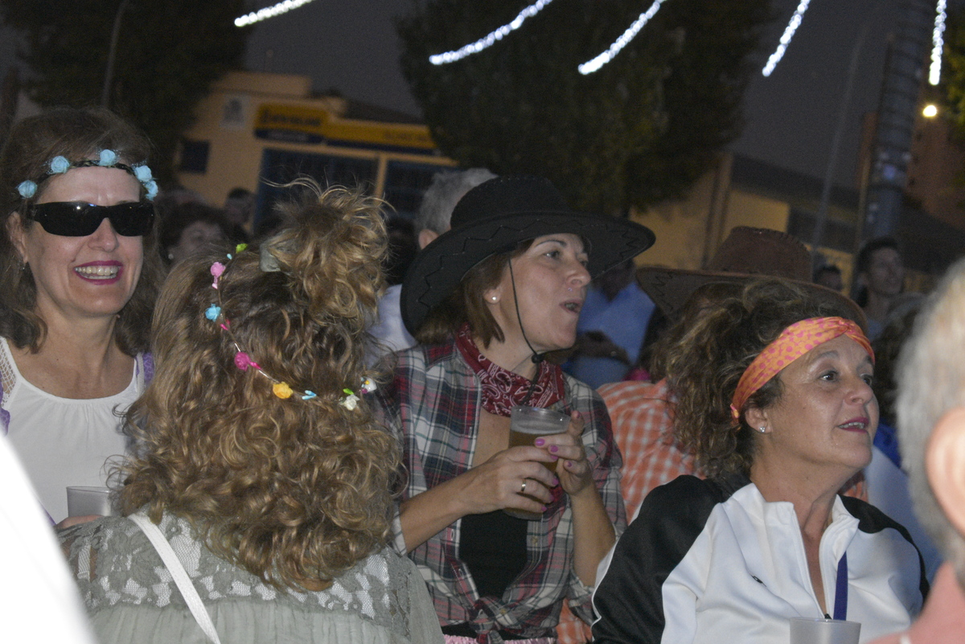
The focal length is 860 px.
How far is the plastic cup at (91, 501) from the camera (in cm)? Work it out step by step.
Endpoints: (67, 501), (110, 501)
Actual size ≈ 11.4 cm
Size in the image = 110 - 67 = 43 px
Depth = focal length × actual size / size in the image = 860 × 11.4 / 43 = 228.0 cm
